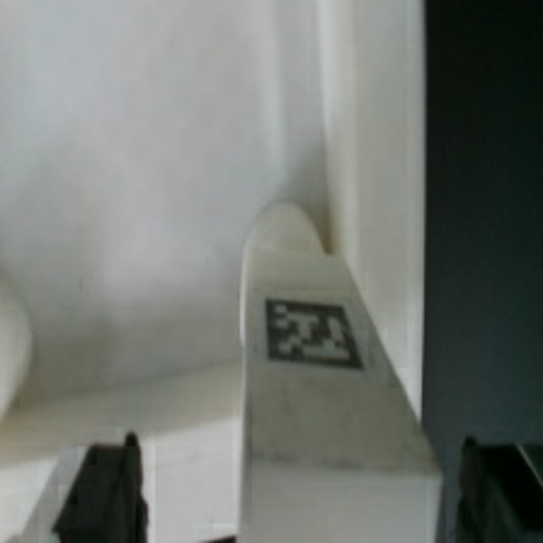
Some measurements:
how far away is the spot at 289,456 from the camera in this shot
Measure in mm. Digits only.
62
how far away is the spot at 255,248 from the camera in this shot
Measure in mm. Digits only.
124
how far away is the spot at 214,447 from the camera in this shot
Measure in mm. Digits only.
132
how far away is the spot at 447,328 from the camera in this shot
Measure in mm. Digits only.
164
